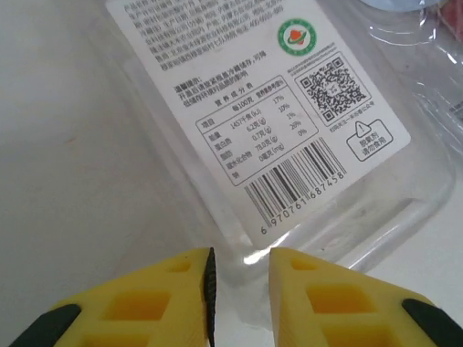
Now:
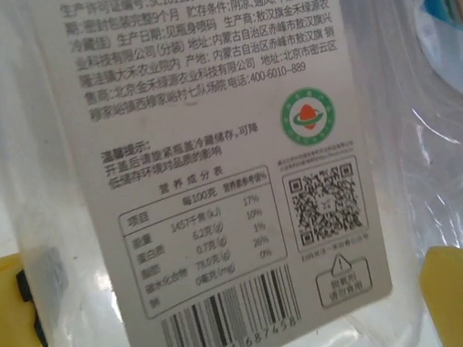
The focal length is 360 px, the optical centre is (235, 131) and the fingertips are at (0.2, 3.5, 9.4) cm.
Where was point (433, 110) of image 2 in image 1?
[383, 30]
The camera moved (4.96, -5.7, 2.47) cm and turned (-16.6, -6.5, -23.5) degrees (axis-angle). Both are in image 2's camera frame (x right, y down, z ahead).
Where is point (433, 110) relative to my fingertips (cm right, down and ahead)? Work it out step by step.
Same point in image 1: (383, 30)
Lens distortion: small
Corrected for the turn = (383, 30) rotated by (16.6, 6.5, 23.5) degrees = (510, -10)
Parallax in y = -10 − 110 = -120 px
Pixels from centre = -10 − 131 = -141 px
Depth = (focal length × move down − pixels from centre × move ahead) ÷ parallax = (360 × (-5.7) − (-141) × 2.47) ÷ (-120) = (-2052 − (-348.27)) ÷ (-120) = -1703.73 ÷ (-120) = 14.2 cm
Right of the camera = (x − centre x) × depth ÷ focal length = (433 − 235) × 14.2 ÷ 360 = 7.8 cm
Down from the camera = (y − centre y) × depth ÷ focal length = (110 − 131) × 14.2 ÷ 360 = -0.8 cm
Offset = (right, down, depth) − fingertips = (7.8, -0.8, 14.2) − (0.2, 3.5, 9.4) = (7.6, -4.3, 4.8) cm
Between the fingers? no
